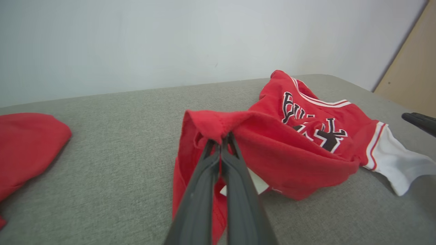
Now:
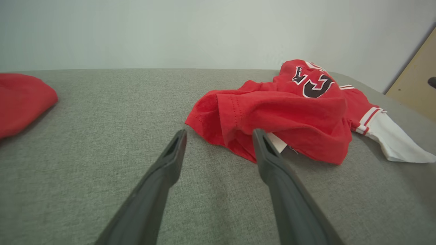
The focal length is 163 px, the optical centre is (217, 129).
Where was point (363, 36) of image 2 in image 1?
[348, 37]
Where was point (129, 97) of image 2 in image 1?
[136, 124]
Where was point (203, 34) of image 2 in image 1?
[197, 50]
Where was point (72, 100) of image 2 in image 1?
[85, 133]
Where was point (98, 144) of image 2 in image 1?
[117, 175]
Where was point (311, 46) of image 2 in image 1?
[300, 51]
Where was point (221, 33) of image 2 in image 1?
[214, 48]
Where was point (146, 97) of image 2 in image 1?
[152, 123]
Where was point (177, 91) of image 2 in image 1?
[179, 113]
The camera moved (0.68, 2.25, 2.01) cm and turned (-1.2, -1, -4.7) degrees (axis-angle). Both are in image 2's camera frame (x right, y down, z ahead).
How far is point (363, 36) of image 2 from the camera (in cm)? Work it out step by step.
Match in image 1: (348, 37)
Lens distortion: too large to triangulate
Depth ≈ 66.9 cm
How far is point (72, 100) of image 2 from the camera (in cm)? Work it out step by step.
Match in image 1: (85, 133)
Lens distortion: too large to triangulate
Depth ≈ 19.6 cm
